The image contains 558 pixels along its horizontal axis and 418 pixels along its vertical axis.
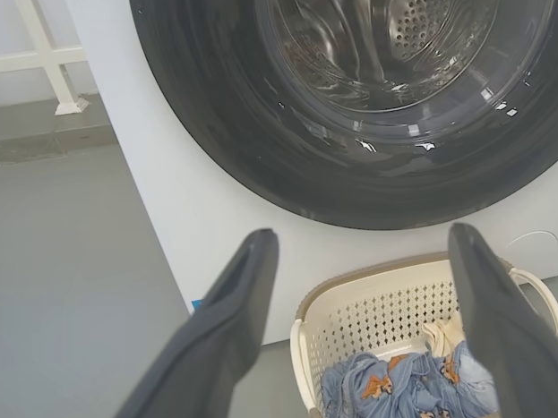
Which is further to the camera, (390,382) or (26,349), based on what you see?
(26,349)

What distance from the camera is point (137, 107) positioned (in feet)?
1.37

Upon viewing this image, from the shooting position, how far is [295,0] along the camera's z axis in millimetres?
400

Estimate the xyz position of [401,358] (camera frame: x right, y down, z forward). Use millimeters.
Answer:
(146, 179, 528)

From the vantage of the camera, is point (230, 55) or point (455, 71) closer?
point (230, 55)

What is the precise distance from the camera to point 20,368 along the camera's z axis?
2.338 feet

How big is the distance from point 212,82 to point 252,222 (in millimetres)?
172

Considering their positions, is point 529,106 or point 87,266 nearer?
point 529,106

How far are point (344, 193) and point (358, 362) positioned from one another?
0.761ft

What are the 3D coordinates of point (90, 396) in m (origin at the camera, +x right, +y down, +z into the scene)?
(-0.237, 0.242, 0.655)

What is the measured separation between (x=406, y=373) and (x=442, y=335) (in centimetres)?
8.0

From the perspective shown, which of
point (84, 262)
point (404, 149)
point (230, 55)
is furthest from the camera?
point (84, 262)

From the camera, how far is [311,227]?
1.704 feet

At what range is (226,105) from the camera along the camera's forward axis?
39.8 centimetres

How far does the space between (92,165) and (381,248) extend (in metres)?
0.80

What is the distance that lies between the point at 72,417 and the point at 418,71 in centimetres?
60.3

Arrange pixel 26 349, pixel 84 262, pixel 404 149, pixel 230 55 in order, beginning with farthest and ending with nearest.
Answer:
pixel 84 262, pixel 26 349, pixel 404 149, pixel 230 55

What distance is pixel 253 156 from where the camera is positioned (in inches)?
16.81

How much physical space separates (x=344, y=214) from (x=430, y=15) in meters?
0.23

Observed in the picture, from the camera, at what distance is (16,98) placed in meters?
1.15

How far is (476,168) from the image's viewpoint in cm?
44.6

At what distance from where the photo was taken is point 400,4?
421mm

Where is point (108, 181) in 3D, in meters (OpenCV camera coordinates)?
(-0.366, -0.064, 1.065)
